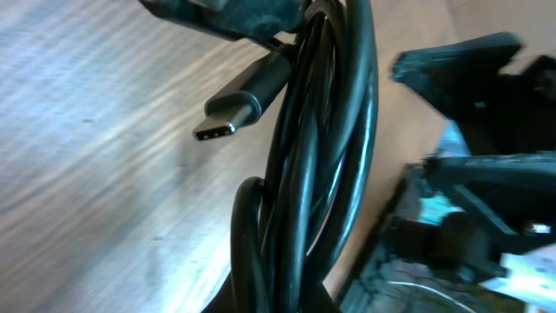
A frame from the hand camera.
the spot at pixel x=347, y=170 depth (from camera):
60 millimetres.
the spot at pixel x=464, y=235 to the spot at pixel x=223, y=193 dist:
309 millimetres.
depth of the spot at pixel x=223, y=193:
316 millimetres.
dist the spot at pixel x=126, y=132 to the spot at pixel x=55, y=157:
57 millimetres.
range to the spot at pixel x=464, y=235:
360 millimetres.
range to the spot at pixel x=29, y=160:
218 millimetres.
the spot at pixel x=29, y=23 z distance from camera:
220 millimetres.
